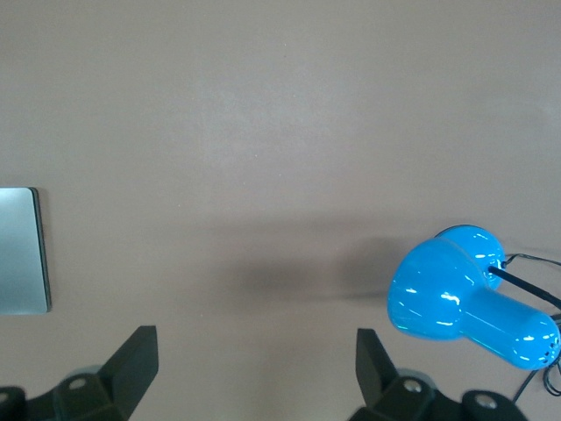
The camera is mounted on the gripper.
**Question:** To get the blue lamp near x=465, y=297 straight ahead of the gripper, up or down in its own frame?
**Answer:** down

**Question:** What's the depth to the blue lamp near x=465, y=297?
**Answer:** 32.8 centimeters

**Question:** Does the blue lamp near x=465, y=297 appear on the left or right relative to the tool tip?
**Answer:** right

